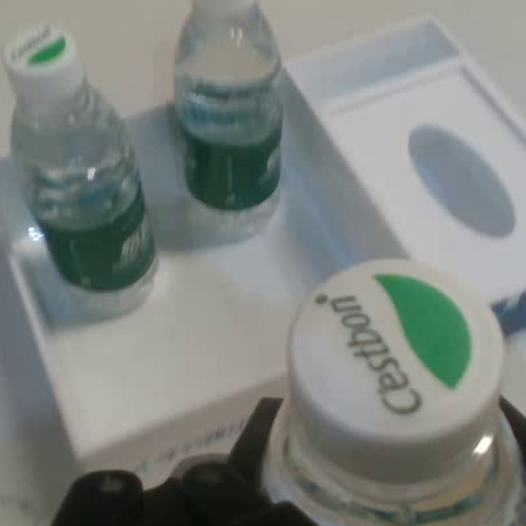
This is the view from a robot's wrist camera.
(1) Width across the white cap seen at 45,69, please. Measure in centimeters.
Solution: 3.1 cm.
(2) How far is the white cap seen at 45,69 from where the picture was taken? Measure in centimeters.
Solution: 34.2 cm.
